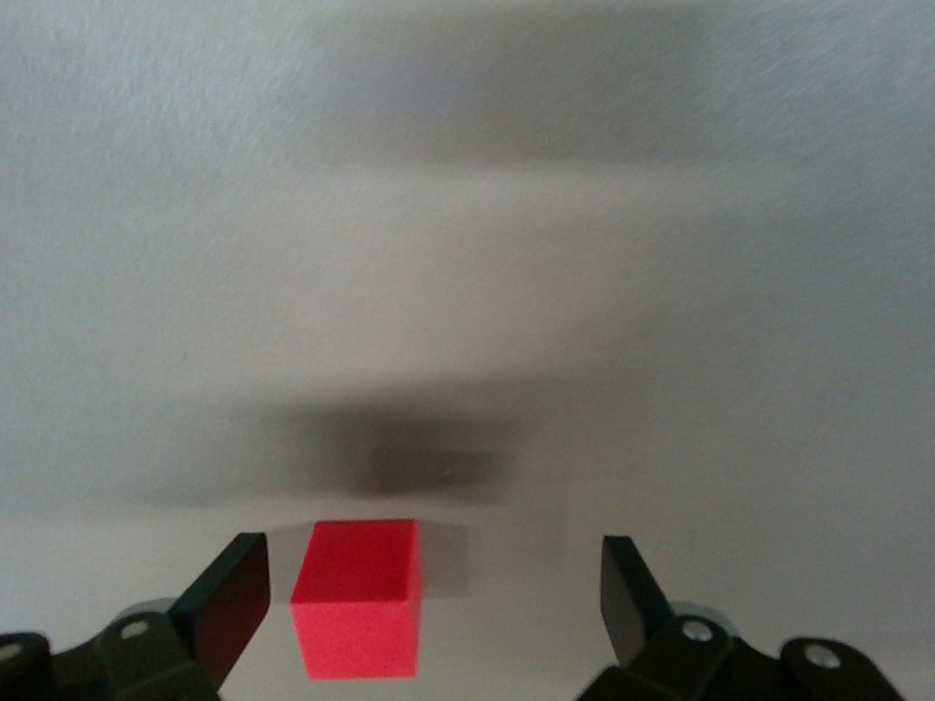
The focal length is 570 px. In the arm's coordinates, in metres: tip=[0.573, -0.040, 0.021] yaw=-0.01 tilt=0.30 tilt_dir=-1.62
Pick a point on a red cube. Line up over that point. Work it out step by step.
Red cube: pixel (355, 606)
Where the gripper would land: (441, 518)
Error right in the image ≈ -0.022 m
Error up in the image ≈ -0.002 m
Image right, in the arm's axes = (cos(yaw), sin(yaw)) = (cos(-0.01), sin(-0.01)) = (1.000, -0.010)
Image up, in the arm's axes = (-sin(yaw), cos(yaw)) = (0.010, 1.000)
Move = error right * image right + error up * image up = -0.022 * (1.000, -0.010) + (-0.002) * (0.010, 1.000) = (-0.022, -0.002) m
New position = tip + move = (0.573, -0.040) + (-0.022, -0.002) = (0.551, -0.042) m
Length of the move = sqrt((-0.022)^2 + (-0.002)^2) = 0.022 m
Lined up before the move (within 0.02 m)? 0.022 >= 0.02, so no
